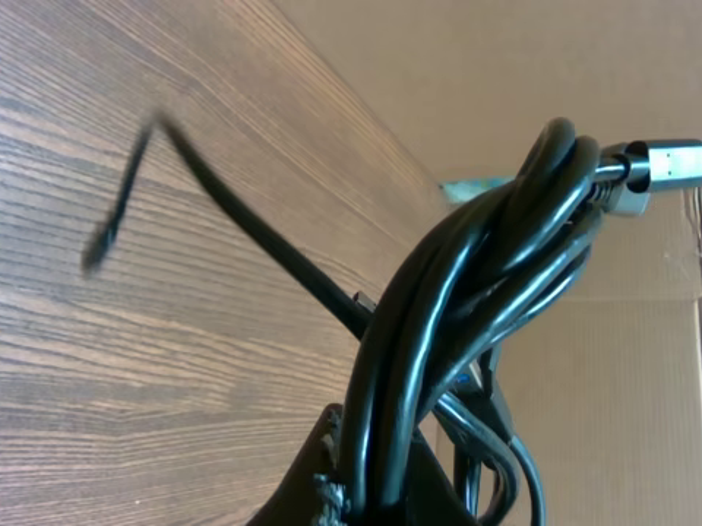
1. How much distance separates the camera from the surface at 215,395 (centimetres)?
~44.8 centimetres
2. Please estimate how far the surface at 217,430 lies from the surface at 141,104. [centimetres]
~29.4 centimetres
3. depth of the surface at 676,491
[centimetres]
~67.0 centimetres
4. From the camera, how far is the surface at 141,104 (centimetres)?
~39.8 centimetres
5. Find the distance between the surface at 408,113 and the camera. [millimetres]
~729 millimetres
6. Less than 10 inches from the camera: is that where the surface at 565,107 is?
Nope
